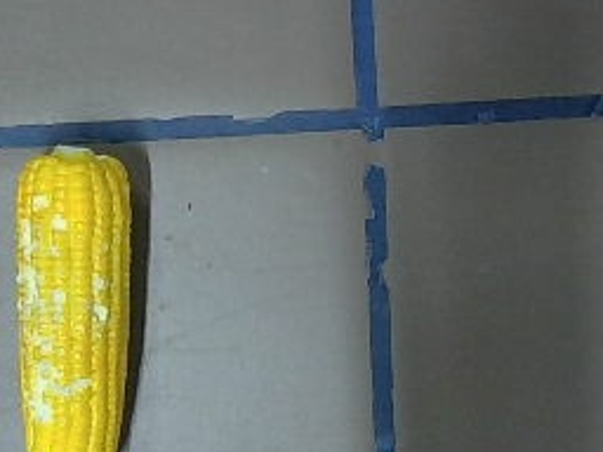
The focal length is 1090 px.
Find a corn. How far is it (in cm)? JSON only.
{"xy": [71, 191], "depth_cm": 45.9}
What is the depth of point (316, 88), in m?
0.49
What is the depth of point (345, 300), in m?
0.51
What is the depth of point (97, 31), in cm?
48.9
